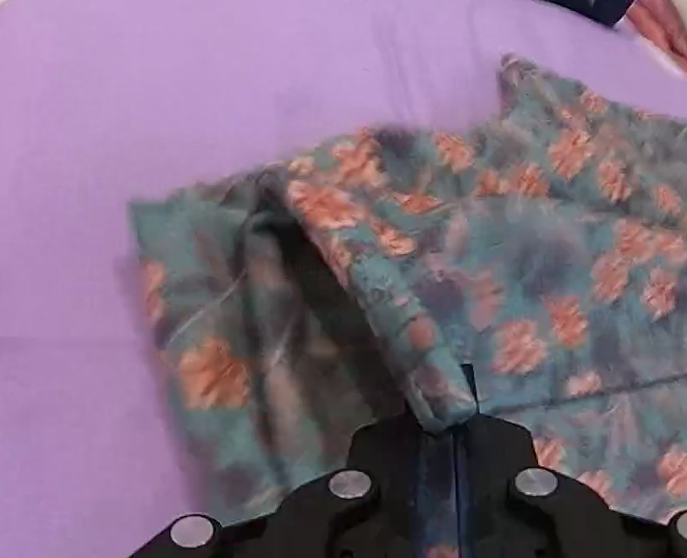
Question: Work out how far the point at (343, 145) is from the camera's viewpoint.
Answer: about 16.9 centimetres

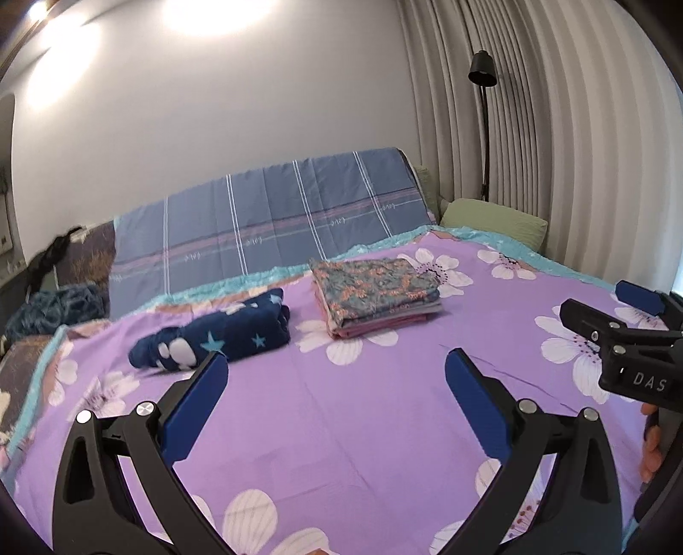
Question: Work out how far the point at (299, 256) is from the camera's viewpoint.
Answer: about 101.9 centimetres

